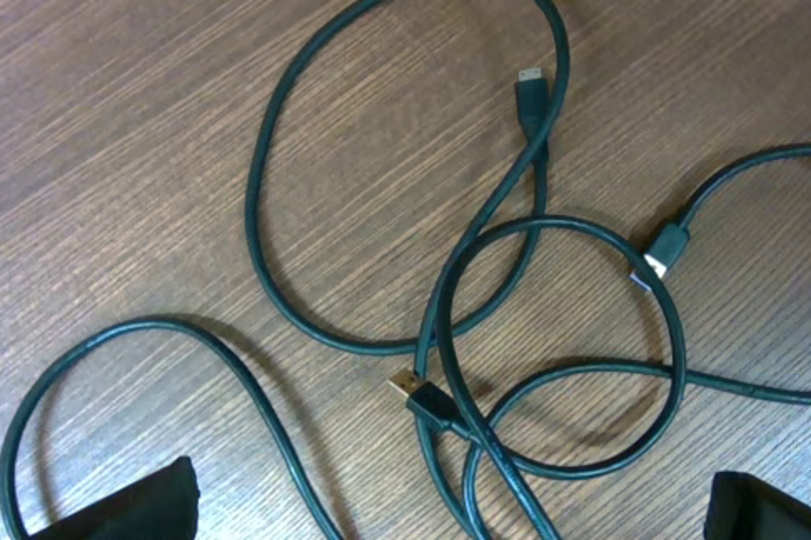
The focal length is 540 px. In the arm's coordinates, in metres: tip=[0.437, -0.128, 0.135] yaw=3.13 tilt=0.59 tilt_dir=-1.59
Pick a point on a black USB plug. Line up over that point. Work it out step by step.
Black USB plug: at (529, 89)
Where the gripper would land: (459, 435)
Error right in the picture ~ 0.032 m
Error up in the picture ~ 0.156 m
Picture right, in the arm's axes = (cos(yaw), sin(yaw)) = (cos(3.13), sin(3.13)) = (-1.000, 0.012)
Picture up, in the arm's axes = (-sin(yaw), cos(yaw)) = (-0.012, -1.000)
Move = error right * picture right + error up * picture up = 0.032 * (-1.000, 0.012) + 0.156 * (-0.012, -1.000) = (-0.034, -0.156) m
New position = tip + move = (0.437, -0.128) + (-0.034, -0.156) = (0.403, -0.284) m
Distance to move = sqrt((-0.034)**2 + (-0.156)**2) = 0.160 m
Lined up before the move (within 0.02 m)? 0.160 >= 0.02, so no
